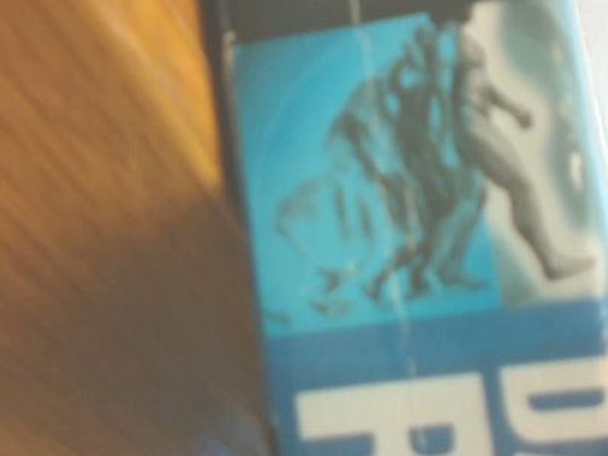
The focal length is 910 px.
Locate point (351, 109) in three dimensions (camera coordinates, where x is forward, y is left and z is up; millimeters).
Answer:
(75, -4, 10)

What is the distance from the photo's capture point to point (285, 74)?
0.251ft

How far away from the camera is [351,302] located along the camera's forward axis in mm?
75

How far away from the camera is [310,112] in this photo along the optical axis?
7.6cm

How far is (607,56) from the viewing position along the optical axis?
0.65 metres

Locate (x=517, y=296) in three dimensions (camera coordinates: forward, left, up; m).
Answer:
(0.073, -0.017, -0.005)

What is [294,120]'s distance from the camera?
76 millimetres

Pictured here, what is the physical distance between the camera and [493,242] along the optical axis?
7.3 centimetres

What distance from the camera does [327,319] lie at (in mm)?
75

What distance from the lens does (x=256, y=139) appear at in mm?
77

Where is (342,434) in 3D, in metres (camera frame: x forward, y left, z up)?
(0.075, -0.003, -0.017)

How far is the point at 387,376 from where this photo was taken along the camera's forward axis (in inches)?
2.92
